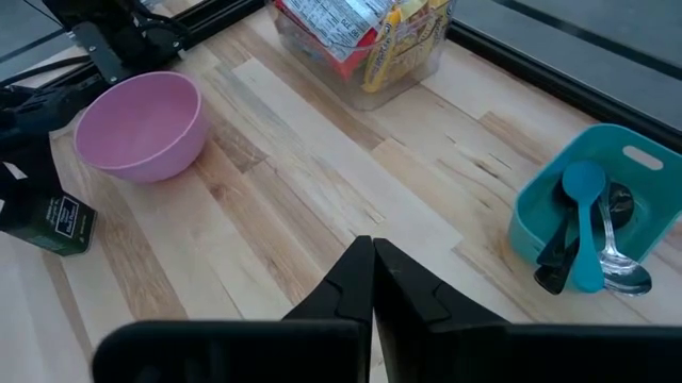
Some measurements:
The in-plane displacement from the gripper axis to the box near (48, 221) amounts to 31.4 cm to the left and 9.6 cm down.
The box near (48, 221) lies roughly 39.8 cm from the fingertips.
